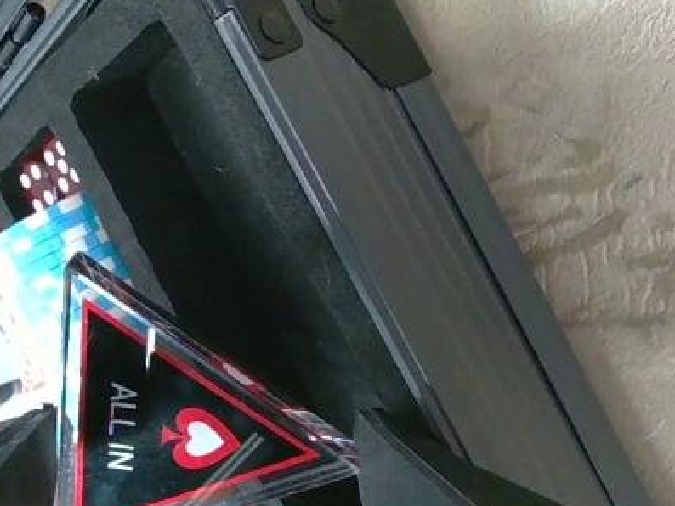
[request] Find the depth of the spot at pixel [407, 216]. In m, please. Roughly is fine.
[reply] Seen from the camera, the spot at pixel [407, 216] lies at a depth of 0.13 m.
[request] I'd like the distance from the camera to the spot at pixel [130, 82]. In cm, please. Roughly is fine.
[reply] The range from the camera to the spot at pixel [130, 82] is 16 cm.
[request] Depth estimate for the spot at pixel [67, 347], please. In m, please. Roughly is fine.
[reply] The spot at pixel [67, 347] has a depth from the camera of 0.14 m.
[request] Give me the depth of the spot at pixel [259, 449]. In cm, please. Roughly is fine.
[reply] In this image, the depth of the spot at pixel [259, 449] is roughly 15 cm.
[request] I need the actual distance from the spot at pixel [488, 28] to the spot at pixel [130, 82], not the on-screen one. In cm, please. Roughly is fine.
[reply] Measured point to point, the spot at pixel [488, 28] and the spot at pixel [130, 82] are 8 cm apart.
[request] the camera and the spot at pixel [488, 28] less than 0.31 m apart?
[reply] Yes.
